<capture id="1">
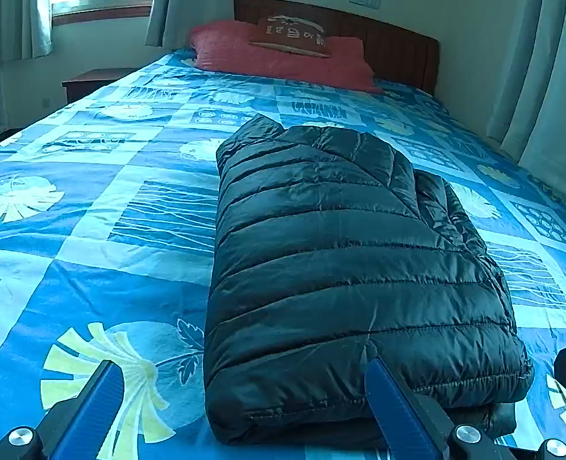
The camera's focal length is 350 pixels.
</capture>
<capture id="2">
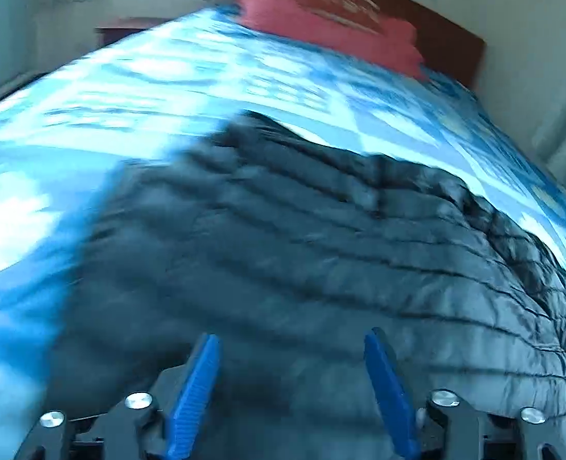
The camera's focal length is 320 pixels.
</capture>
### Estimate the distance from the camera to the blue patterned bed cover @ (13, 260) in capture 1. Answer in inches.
The camera is separated from the blue patterned bed cover @ (13, 260) in capture 1 by 10.6 inches.

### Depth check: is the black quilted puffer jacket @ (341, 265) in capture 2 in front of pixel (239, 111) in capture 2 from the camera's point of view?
Yes.

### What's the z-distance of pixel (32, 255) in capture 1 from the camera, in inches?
Relative to the camera, pixel (32, 255) in capture 1 sits at a depth of 11.1 inches.

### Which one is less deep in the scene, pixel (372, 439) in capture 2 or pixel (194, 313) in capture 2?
Checking pixel (372, 439) in capture 2 against pixel (194, 313) in capture 2, the one with less depth is pixel (372, 439) in capture 2.

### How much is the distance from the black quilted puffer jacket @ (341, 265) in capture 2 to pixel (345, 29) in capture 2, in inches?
The black quilted puffer jacket @ (341, 265) in capture 2 and pixel (345, 29) in capture 2 are 49.2 inches apart.

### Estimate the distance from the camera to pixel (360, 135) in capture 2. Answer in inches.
Along the camera's viewing axis, pixel (360, 135) in capture 2 is 19.0 inches out.

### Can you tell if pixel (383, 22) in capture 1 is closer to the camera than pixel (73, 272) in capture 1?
No.

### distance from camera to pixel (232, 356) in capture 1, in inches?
The estimated depth of pixel (232, 356) in capture 1 from the camera is 7.4 inches.

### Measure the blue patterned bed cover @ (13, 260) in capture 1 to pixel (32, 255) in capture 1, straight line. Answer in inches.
A string stretched from the blue patterned bed cover @ (13, 260) in capture 1 to pixel (32, 255) in capture 1 would measure 0.9 inches.

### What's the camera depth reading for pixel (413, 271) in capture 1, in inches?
The depth of pixel (413, 271) in capture 1 is 8.7 inches.

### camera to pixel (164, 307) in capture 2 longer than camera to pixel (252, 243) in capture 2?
No.

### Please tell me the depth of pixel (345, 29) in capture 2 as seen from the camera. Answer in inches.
The distance between the lens and pixel (345, 29) in capture 2 is 42.5 inches.

